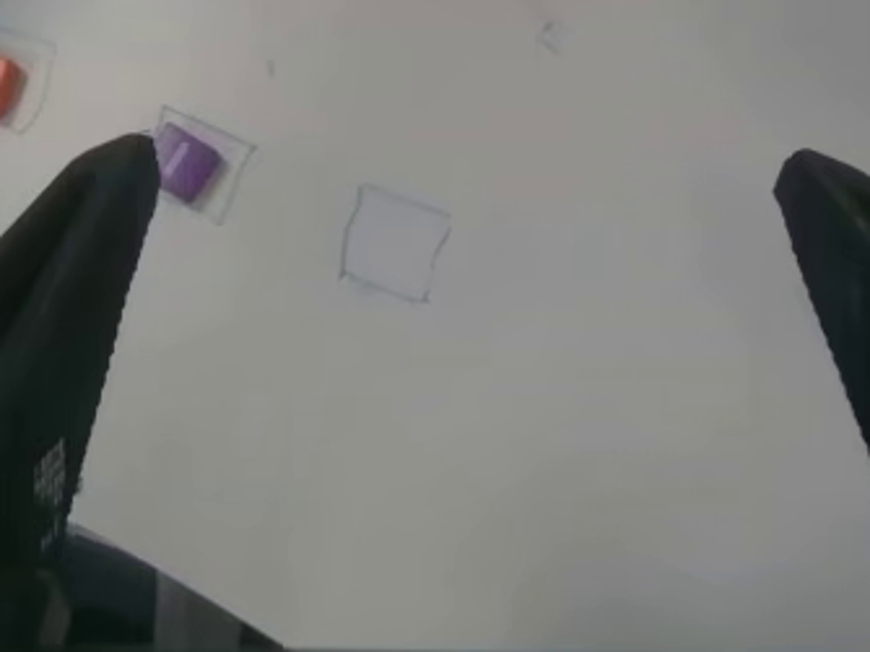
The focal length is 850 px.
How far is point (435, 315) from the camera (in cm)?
42.7
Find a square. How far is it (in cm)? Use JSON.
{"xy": [398, 232], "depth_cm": 43.3}
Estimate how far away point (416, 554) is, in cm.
40.6
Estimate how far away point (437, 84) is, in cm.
44.8
